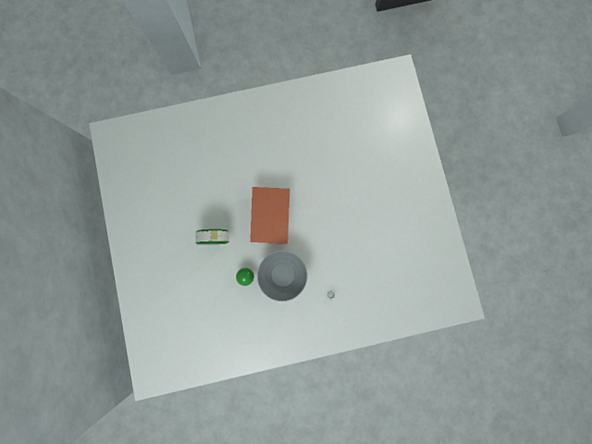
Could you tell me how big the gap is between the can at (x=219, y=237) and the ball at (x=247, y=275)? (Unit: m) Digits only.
0.074

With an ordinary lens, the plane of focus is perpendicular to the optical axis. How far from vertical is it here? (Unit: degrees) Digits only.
84

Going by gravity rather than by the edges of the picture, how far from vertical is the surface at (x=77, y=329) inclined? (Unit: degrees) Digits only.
0

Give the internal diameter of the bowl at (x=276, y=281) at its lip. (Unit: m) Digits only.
0.122

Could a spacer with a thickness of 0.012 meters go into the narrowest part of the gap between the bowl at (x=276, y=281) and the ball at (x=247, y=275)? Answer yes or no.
Yes

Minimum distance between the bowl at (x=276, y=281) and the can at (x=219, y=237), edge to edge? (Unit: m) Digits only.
0.101

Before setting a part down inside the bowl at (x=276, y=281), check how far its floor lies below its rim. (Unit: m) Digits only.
0.053

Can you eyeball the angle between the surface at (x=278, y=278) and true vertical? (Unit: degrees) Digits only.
89

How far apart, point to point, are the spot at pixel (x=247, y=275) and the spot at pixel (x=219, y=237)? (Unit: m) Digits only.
0.119

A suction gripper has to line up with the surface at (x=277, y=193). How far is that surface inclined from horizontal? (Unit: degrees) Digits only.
9

